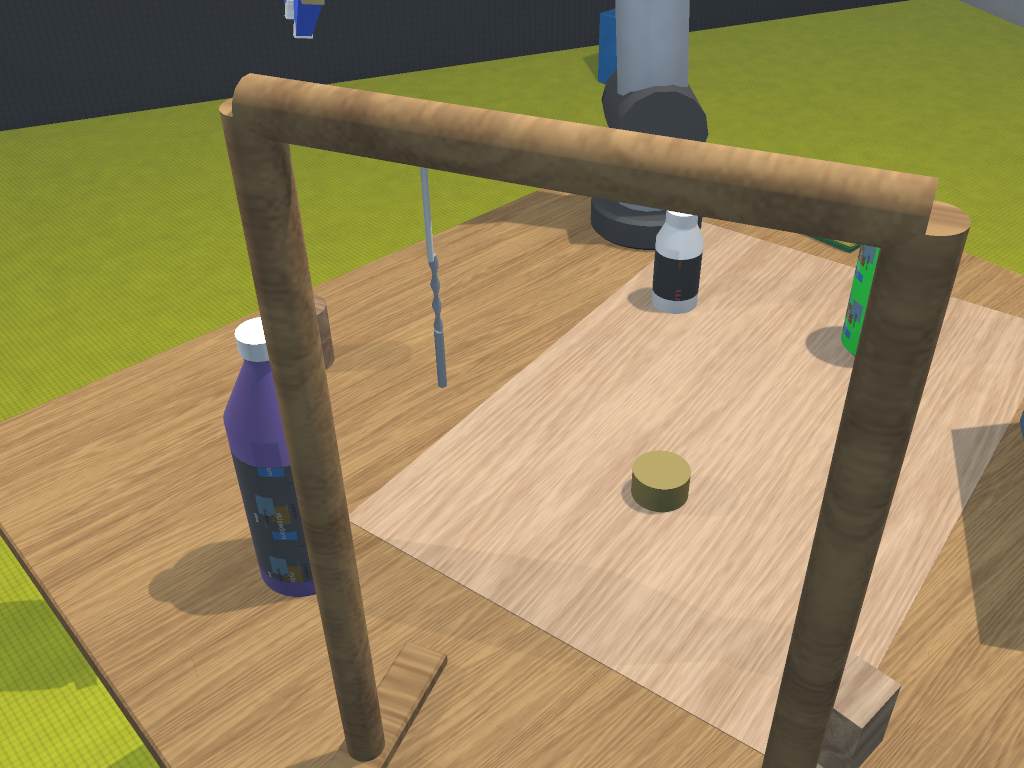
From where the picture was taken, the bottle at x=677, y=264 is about 97 cm away.
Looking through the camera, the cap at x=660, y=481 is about 78 cm away.
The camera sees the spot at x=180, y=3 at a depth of 358 cm.
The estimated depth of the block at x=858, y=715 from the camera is 58 cm.
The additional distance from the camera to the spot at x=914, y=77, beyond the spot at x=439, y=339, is 346 cm.
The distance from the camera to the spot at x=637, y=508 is 79 cm.
